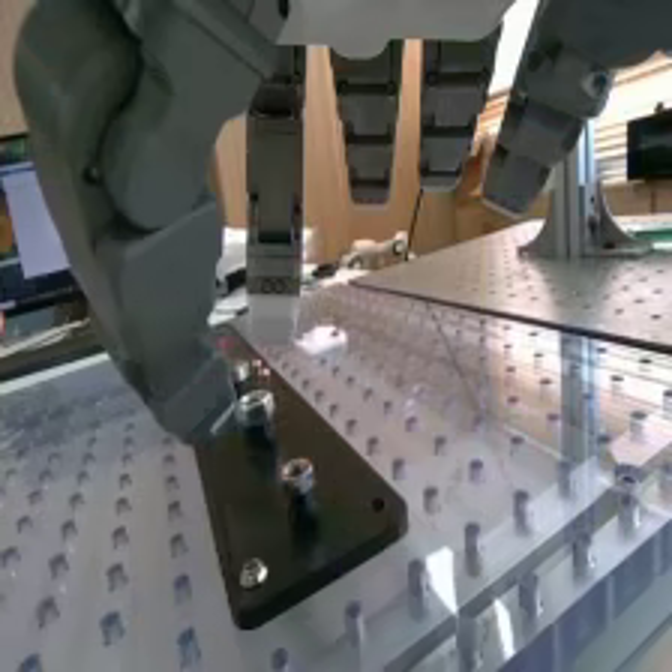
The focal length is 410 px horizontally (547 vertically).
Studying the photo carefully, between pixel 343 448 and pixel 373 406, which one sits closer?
pixel 343 448

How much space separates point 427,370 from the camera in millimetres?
274

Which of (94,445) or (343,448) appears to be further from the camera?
(94,445)

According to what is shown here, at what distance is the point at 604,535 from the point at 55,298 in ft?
3.86

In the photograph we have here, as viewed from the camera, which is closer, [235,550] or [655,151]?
[235,550]

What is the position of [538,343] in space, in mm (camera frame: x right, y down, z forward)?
(133, 5, 274)

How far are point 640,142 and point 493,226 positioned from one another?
38.37 inches

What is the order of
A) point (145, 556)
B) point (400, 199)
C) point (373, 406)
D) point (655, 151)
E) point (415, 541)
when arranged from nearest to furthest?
point (415, 541), point (145, 556), point (373, 406), point (655, 151), point (400, 199)

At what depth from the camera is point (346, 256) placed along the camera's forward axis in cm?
275.9

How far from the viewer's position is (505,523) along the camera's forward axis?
0.15 meters

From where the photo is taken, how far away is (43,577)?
0.17 meters

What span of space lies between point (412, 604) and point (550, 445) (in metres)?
0.09

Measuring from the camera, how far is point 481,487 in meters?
0.17

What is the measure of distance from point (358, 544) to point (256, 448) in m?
0.09

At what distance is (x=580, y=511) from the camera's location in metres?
0.14

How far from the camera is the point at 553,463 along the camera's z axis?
169 mm

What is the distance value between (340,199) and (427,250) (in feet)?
2.75

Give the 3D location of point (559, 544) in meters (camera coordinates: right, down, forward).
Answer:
(0.073, 0.052, 0.135)

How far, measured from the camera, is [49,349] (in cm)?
91.4

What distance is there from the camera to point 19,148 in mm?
975

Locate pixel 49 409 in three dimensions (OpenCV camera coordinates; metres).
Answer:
(-0.268, 0.052, 0.376)

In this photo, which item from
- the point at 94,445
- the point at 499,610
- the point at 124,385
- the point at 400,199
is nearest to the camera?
the point at 499,610

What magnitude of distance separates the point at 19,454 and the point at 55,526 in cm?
12.9
